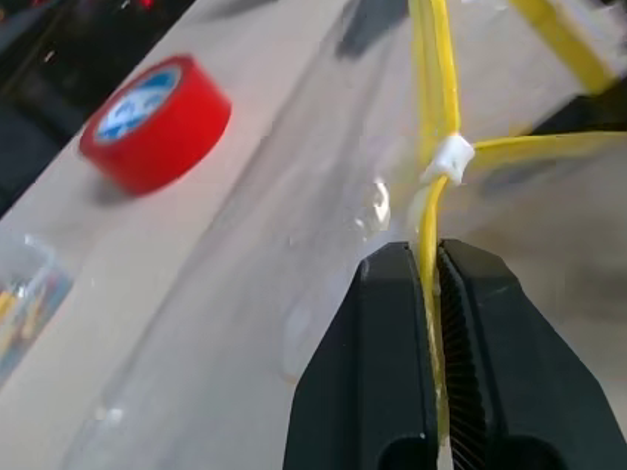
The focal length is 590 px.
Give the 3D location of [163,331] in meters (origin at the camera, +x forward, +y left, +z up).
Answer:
(0.302, 0.074, -0.048)

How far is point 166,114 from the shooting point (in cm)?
39.4

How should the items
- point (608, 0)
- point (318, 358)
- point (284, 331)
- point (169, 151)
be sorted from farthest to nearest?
point (169, 151) → point (284, 331) → point (608, 0) → point (318, 358)

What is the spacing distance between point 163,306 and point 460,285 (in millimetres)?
263

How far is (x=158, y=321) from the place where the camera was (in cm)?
31.1

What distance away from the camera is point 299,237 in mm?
291

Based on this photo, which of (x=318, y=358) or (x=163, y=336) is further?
(x=163, y=336)

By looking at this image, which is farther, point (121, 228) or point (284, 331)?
point (121, 228)

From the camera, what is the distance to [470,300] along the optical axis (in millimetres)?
73

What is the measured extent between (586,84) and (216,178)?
0.835 ft

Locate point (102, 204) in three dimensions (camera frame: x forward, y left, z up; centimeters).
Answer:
(44.9, 15.5, 2.2)

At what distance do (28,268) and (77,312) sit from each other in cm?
7.8

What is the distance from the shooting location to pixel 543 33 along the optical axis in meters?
0.17

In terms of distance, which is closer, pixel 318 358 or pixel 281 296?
pixel 318 358

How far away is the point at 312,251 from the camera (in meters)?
0.28

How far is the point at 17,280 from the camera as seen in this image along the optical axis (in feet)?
1.36

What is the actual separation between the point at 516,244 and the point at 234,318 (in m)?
0.13

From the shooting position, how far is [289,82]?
0.41m

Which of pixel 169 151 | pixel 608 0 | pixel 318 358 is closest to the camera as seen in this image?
pixel 318 358

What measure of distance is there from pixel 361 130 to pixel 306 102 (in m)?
0.07

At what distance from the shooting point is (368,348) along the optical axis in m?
0.07

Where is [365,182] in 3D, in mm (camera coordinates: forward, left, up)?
(290, -26, 26)

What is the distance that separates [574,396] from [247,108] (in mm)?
384
